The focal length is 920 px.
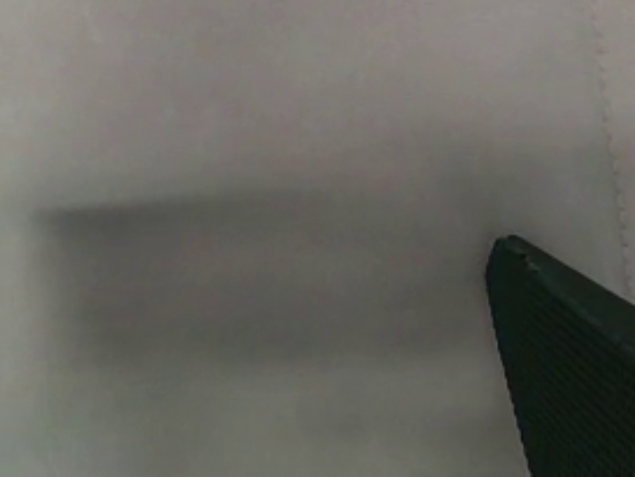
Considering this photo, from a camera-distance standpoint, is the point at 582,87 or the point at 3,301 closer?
the point at 582,87

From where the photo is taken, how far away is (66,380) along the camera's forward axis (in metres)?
0.171

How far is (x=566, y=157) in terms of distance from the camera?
0.148m

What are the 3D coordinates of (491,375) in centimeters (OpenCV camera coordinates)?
(2.9, 2.3, 15.9)

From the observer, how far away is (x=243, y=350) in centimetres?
16.5

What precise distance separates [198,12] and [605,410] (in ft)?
0.293

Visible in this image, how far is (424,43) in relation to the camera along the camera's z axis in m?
0.147

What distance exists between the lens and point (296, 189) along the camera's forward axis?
0.156m

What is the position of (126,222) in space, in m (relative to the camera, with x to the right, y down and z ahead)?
(-0.034, -0.003, 0.162)

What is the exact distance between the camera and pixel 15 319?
0.170m

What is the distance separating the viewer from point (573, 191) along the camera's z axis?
0.490ft

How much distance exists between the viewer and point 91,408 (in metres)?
0.172

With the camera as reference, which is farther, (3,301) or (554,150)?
(3,301)

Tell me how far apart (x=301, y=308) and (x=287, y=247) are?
1.1 cm

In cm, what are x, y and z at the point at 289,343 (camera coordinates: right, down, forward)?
(-0.5, 1.8, 16.3)

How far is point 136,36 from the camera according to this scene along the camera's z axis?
0.503 feet

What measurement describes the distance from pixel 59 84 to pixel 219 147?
0.102 feet

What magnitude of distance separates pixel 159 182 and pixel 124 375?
0.037 meters

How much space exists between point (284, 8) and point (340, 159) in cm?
2.7

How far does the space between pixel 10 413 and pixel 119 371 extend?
2.5cm
